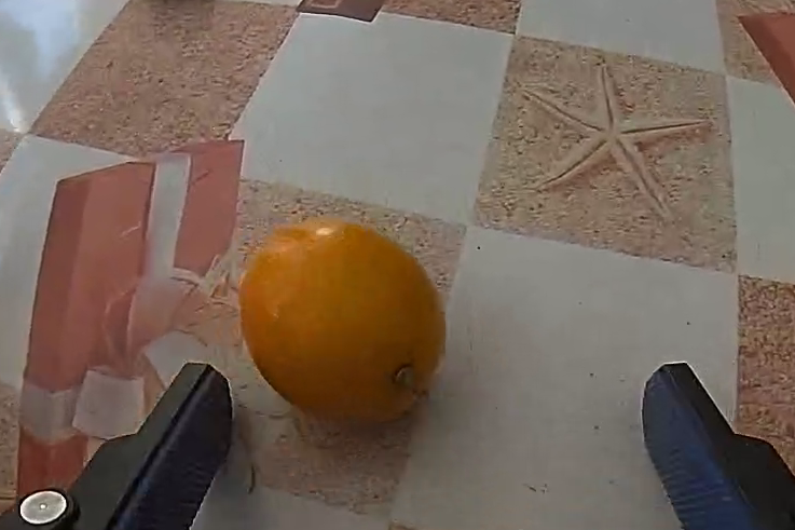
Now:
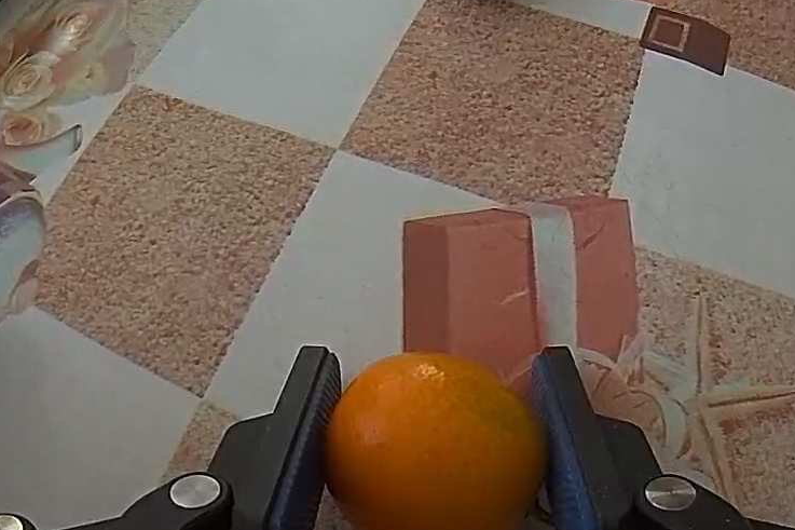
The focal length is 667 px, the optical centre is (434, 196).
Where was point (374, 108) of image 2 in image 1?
[59, 97]
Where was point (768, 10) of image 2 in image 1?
out of view
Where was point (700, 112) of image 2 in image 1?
[340, 56]
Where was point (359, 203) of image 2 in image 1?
[31, 173]
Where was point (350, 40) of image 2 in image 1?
[56, 49]
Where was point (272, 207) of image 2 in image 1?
out of view
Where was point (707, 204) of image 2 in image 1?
[323, 134]
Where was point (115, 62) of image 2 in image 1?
out of view
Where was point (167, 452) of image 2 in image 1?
out of view
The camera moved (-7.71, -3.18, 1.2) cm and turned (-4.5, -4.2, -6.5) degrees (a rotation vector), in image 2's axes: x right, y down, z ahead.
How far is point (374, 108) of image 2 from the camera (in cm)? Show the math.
Match in image 1: (59, 97)
Lens distortion: too large to triangulate
Estimated depth ≈ 16.3 cm
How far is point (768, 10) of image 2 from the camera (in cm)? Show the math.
Match in image 1: out of view, so can't triangulate
Estimated depth ≈ 18.6 cm
